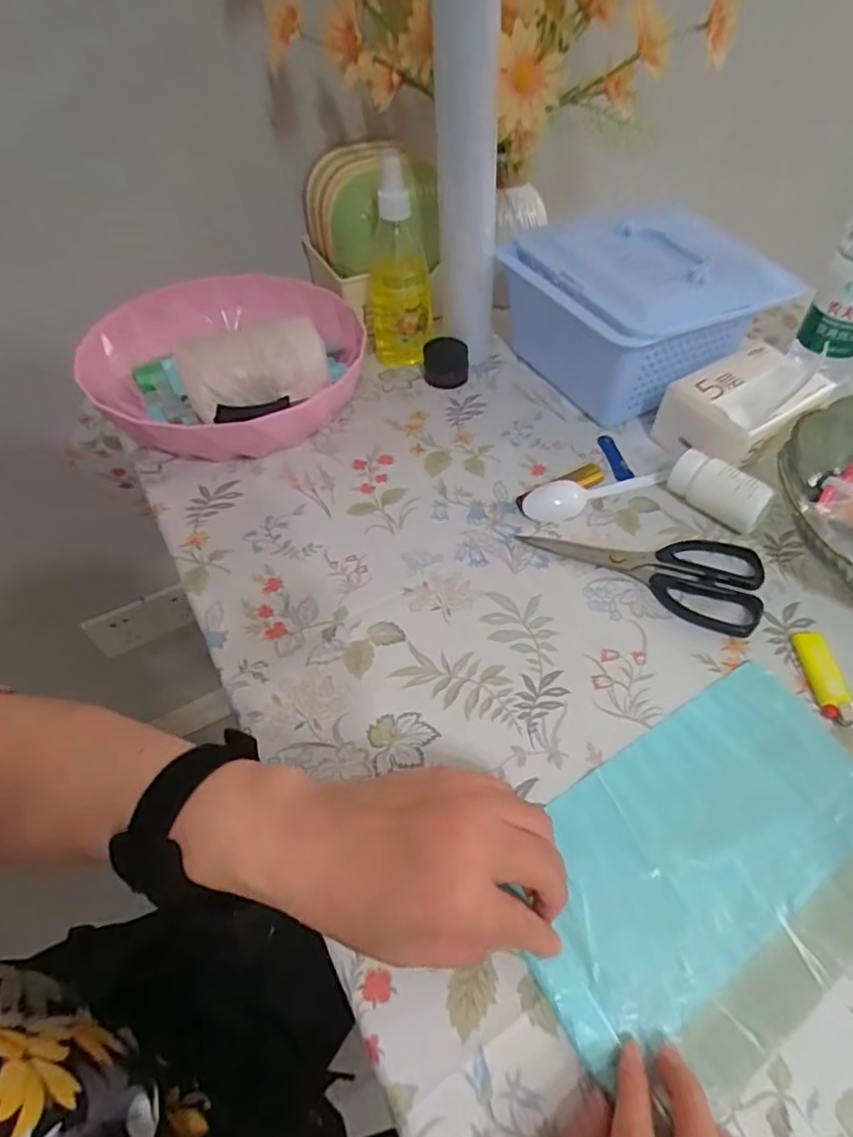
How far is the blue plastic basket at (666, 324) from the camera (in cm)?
58.5
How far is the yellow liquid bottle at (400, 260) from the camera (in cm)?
56.5
